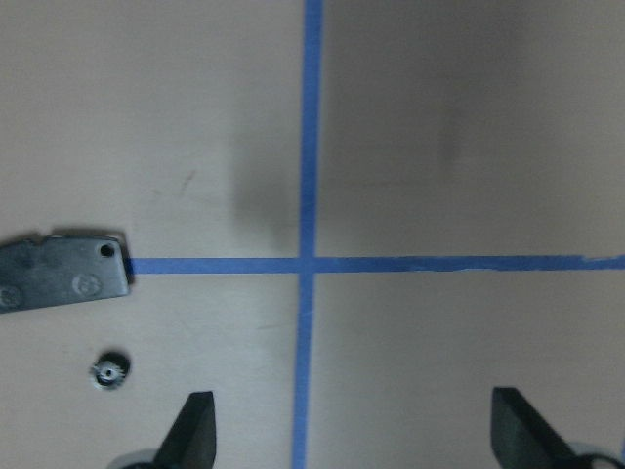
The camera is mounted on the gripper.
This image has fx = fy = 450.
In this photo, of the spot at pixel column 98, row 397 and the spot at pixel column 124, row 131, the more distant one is the spot at pixel column 98, row 397.
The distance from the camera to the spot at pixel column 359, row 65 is 25.4 cm.
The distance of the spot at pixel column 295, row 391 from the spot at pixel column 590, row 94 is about 26.1 cm.
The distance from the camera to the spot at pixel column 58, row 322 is 28.2 cm.
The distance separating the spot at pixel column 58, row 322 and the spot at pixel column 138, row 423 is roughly 8.6 cm.
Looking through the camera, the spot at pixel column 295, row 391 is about 30.5 cm away.
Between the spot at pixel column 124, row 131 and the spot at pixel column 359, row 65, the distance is 13.8 cm.
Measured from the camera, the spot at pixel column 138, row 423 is 30.4 cm away.
